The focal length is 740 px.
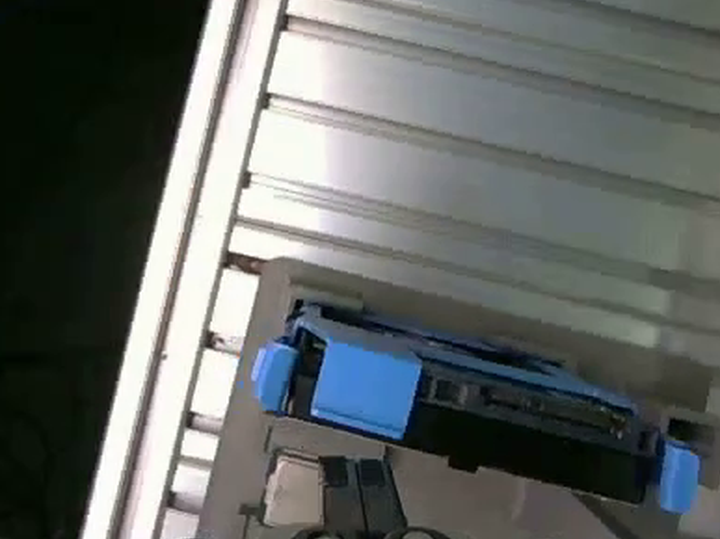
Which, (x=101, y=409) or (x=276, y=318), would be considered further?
(x=101, y=409)

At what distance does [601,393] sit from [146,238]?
1020mm

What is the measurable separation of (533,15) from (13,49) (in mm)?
1045

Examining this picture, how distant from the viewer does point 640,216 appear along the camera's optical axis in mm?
364

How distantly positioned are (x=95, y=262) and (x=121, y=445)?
0.874 m

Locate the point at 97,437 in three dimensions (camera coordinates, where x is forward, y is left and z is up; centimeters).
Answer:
(118.5, 42.6, -27.3)

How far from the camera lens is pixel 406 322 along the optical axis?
351 millimetres

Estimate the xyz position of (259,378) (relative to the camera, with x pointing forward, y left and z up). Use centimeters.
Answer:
(19.8, 2.7, -2.9)

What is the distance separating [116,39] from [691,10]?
100.0cm

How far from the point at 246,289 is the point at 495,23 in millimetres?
178

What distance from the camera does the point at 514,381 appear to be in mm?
218

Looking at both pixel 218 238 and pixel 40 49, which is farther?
pixel 40 49

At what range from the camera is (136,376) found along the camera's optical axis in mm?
355

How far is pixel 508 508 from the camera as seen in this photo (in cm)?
35.9

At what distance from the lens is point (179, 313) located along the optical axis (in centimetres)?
35.6

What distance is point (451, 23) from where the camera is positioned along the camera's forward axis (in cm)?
35.6

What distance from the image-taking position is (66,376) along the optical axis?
1.175 m

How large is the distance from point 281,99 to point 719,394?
0.254m

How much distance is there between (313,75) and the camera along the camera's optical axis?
353 millimetres

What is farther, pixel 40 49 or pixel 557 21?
pixel 40 49

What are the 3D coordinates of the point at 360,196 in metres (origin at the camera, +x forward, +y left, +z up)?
(0.357, 0.000, 0.036)
